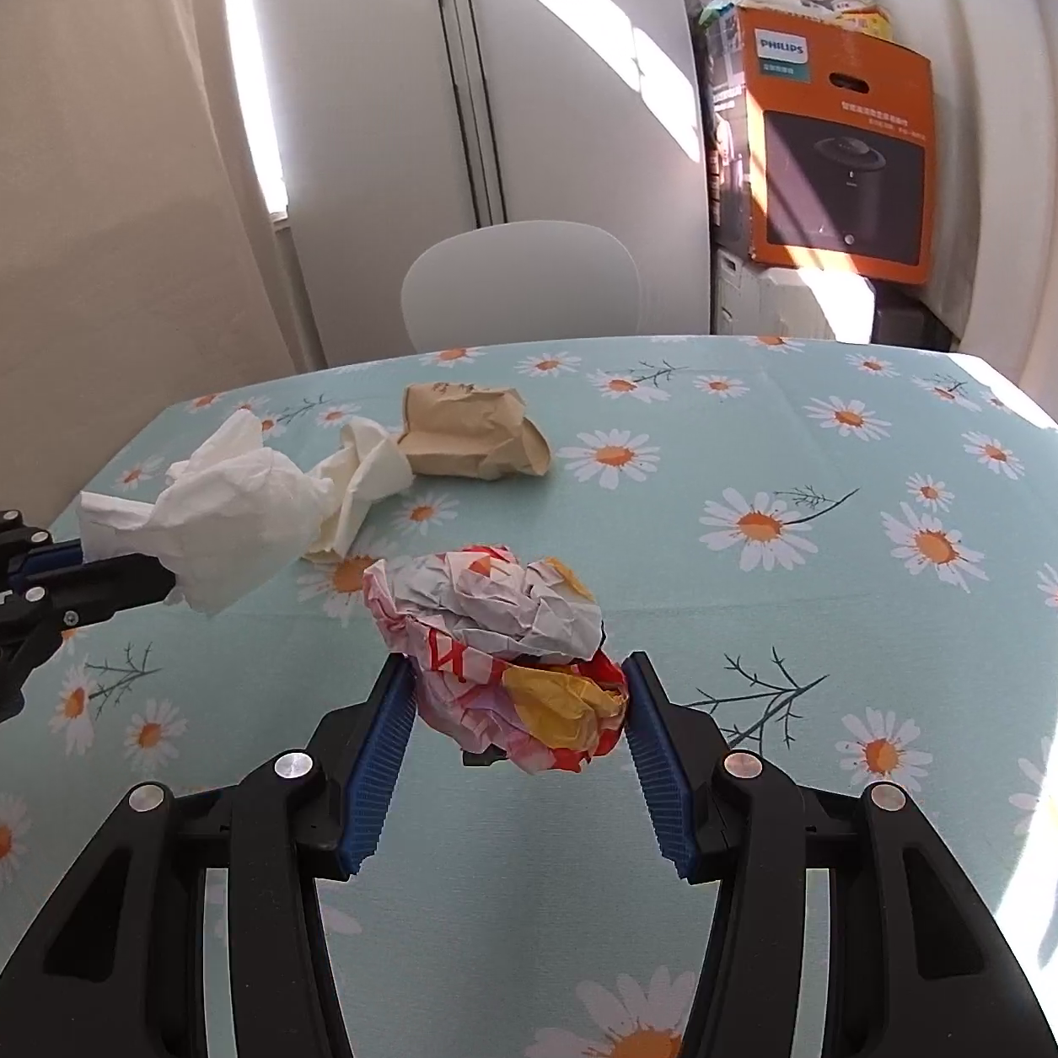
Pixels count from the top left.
If the robot picked up the white chair seen at (521, 284), it would carry it to the cream crumpled paper seen at (361, 482) by moving it to the left in the frame.
toward the white chair seen at (521, 284), the camera-relative depth direction for the crumpled brown paper bag seen at (475, 436): farther
For the light blue daisy-print cloth seen at (816, 482) to get to the crumpled brown paper bag seen at (475, 436), it must be dragged across the image to the left.
toward the cream crumpled paper seen at (361, 482), the camera-relative depth direction for the white chair seen at (521, 284): closer
